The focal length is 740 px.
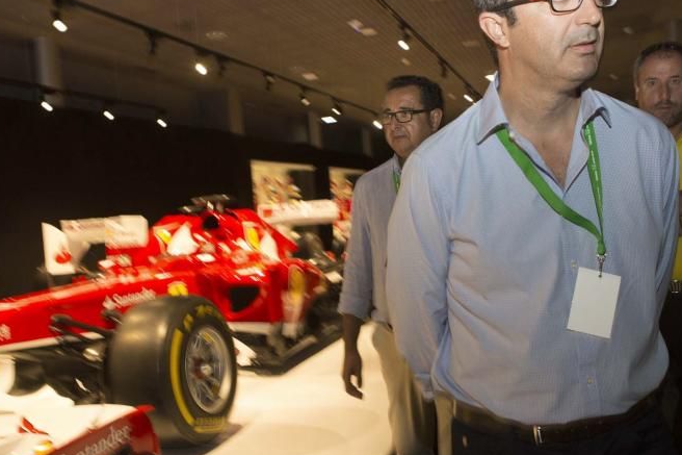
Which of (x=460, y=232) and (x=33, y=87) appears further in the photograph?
(x=33, y=87)

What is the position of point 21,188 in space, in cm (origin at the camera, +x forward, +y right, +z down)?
(764, -337, -41)

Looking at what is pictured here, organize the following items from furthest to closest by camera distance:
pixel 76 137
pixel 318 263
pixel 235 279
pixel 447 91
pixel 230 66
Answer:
pixel 447 91 → pixel 230 66 → pixel 76 137 → pixel 318 263 → pixel 235 279

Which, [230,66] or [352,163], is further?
[352,163]

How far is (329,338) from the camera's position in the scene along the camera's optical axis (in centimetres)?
492

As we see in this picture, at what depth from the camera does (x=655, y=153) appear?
1505 mm

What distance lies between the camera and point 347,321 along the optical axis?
108 inches

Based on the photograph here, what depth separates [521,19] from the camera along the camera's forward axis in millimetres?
1428

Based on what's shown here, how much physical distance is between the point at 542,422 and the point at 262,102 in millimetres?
15440

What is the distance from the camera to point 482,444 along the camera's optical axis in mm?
1447

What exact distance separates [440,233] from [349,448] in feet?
5.31

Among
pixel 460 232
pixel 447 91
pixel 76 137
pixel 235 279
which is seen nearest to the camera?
pixel 460 232

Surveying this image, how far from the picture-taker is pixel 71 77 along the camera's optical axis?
10.3m

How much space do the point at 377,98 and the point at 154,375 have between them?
48.2 feet

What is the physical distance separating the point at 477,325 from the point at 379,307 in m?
1.31

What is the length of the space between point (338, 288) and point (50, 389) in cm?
266

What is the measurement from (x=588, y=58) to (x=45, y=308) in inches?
90.9

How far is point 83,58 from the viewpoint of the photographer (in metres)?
10.3

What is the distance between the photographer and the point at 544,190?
141 cm

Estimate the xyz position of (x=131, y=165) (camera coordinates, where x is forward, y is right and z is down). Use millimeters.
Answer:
(9818, -2810, -837)

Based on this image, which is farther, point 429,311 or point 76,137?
point 76,137

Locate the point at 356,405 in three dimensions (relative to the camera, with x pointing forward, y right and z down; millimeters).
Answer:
(3405, 69, 824)

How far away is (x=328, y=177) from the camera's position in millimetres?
17110
